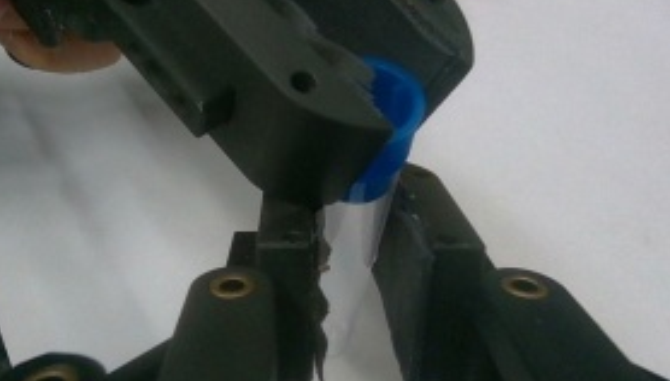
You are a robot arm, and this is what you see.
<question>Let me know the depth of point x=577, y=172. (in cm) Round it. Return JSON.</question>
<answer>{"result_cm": 27}</answer>
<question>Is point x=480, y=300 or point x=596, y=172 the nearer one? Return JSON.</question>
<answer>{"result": "point x=480, y=300"}</answer>
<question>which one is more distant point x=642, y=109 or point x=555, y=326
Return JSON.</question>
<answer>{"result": "point x=642, y=109"}</answer>
